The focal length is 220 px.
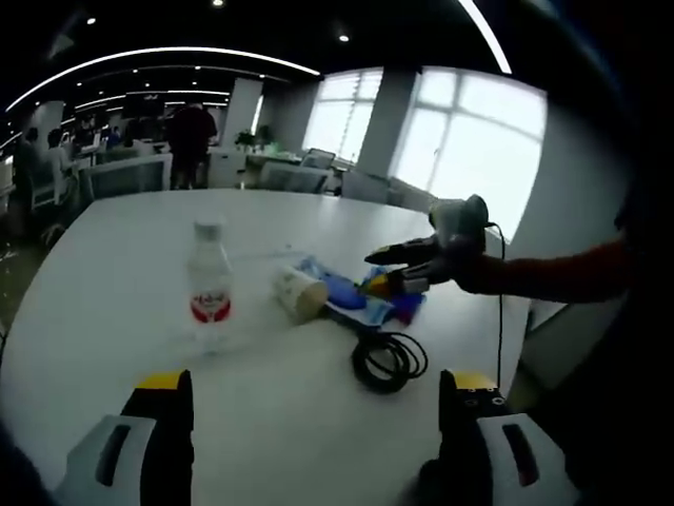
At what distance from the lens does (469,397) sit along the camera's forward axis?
0.066m

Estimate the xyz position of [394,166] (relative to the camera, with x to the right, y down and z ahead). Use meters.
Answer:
(0.849, -1.298, 2.611)

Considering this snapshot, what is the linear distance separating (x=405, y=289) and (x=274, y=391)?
0.674ft

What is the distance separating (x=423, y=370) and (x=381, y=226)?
667 mm

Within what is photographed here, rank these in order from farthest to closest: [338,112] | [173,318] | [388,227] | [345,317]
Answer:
[338,112]
[388,227]
[345,317]
[173,318]

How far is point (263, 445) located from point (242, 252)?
1.326 ft

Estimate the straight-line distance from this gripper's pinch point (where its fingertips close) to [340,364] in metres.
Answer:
0.197

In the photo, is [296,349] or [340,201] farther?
[340,201]

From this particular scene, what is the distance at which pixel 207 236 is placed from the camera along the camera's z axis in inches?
7.49

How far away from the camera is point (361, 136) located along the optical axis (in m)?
2.965

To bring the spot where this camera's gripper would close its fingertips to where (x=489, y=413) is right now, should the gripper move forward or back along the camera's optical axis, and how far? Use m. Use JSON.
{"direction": "back", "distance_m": 0.072}

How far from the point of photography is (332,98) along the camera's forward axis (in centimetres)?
330.5

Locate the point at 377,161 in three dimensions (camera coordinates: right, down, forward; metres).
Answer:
(0.656, -1.409, 2.743)

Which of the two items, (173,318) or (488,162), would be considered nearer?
(173,318)

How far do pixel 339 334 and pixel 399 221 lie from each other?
772 mm

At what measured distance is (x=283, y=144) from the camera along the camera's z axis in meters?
4.613

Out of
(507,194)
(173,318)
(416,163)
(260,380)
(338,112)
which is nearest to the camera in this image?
(260,380)

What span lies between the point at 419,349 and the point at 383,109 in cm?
317.4

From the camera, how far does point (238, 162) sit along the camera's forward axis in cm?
279.7

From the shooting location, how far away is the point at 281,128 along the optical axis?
4.626 m

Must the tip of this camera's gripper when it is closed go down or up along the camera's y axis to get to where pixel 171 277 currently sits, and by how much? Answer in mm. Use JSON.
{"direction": "up", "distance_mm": 28}

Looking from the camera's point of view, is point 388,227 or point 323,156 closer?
point 388,227

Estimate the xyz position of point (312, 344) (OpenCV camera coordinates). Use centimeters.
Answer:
(-2.5, 11.6, 31.9)

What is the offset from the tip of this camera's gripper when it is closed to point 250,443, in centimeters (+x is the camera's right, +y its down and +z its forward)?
(-8.2, 14.0, 5.0)

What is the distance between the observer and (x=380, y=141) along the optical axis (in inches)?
103.57

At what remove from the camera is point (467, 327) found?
0.426 m

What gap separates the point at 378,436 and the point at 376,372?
10.2 centimetres
